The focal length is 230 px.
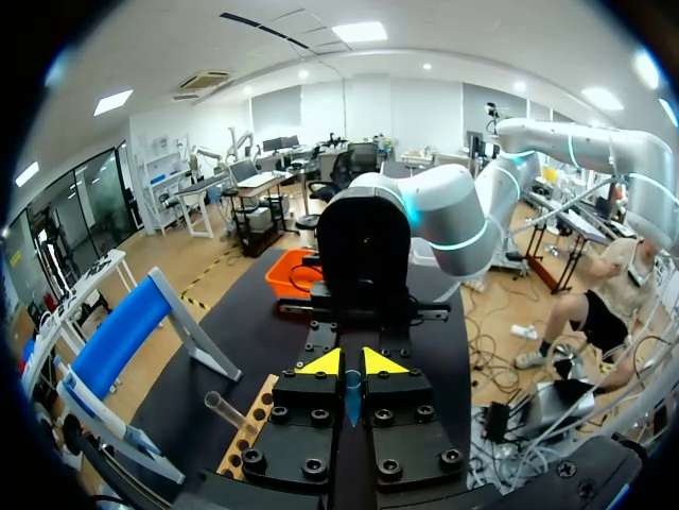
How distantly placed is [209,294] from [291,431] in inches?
84.31

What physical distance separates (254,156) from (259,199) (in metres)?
0.634

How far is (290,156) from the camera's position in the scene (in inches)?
185.43

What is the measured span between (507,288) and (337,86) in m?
5.131

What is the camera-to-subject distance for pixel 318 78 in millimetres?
3638

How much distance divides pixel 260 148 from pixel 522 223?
20.502ft

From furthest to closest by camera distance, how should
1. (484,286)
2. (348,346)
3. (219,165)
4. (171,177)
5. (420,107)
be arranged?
1. (420,107)
2. (171,177)
3. (219,165)
4. (484,286)
5. (348,346)

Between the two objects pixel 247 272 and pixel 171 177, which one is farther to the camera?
pixel 171 177

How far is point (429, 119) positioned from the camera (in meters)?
3.848

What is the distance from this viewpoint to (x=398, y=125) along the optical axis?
4111 mm

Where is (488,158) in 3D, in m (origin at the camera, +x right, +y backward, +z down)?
(2.843, -3.640, -2.215)

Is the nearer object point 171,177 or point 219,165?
point 219,165

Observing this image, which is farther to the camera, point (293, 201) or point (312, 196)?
point (293, 201)

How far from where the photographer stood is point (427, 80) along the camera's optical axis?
333.7 centimetres

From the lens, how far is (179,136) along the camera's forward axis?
307.7cm

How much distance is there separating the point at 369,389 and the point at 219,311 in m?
0.612

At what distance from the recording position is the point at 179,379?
0.366 m

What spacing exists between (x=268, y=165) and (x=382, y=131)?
274.6cm

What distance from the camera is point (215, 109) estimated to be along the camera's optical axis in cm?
368.5

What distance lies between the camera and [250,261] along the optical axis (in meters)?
2.199

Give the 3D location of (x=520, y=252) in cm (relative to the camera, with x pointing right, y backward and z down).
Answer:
(207.5, -219.1, -16.9)

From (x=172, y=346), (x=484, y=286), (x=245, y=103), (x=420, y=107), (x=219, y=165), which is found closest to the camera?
(x=172, y=346)

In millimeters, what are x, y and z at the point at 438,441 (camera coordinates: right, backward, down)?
(35, -64, 69)
